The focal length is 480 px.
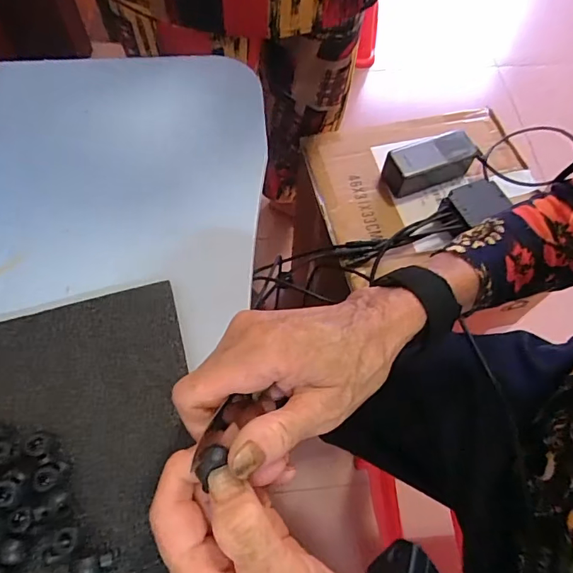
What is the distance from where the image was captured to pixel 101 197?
0.411m

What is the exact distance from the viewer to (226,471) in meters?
0.216

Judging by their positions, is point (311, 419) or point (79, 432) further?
point (79, 432)

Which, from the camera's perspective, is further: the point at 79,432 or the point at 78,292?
the point at 78,292

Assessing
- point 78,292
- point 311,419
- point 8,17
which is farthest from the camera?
point 8,17

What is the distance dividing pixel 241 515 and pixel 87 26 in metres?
1.839

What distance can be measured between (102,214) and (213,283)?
0.366 ft

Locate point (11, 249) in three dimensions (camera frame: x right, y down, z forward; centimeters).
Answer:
(-21.6, -2.8, 38.2)

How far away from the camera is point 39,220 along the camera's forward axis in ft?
1.304

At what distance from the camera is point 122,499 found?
0.967 feet

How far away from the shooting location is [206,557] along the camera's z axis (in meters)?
0.209

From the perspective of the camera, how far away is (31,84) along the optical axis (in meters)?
0.452

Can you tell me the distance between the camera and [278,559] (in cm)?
19.6

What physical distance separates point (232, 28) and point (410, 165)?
0.299 metres

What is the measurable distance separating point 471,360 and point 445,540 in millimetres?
644

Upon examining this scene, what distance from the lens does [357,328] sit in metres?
0.253

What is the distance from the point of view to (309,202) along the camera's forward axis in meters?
1.039

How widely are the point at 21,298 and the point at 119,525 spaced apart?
184 millimetres

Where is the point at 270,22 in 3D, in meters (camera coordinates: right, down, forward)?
(-0.017, -0.285, 0.524)

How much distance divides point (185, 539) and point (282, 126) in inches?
32.51

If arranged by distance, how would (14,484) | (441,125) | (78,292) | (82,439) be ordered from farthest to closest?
(441,125) > (78,292) > (82,439) > (14,484)

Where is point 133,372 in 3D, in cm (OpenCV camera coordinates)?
(-10.5, 5.9, 32.8)

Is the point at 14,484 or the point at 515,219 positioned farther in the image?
the point at 515,219
